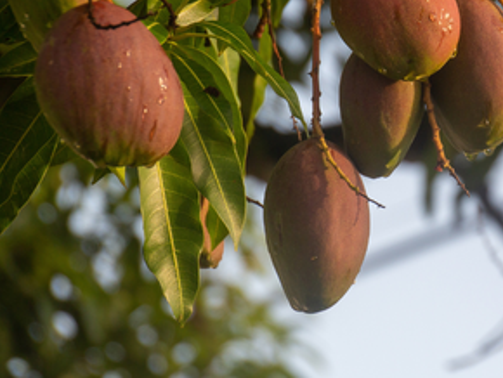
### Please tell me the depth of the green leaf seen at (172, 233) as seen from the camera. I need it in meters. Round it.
0.83 meters

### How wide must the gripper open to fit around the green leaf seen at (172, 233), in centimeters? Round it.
4 centimeters

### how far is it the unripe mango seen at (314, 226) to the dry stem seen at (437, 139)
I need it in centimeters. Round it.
11 centimeters

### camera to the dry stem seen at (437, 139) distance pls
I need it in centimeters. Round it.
81 centimeters

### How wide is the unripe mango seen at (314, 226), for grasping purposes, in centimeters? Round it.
7 centimeters

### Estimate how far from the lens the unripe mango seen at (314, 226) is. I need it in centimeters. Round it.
77 centimeters

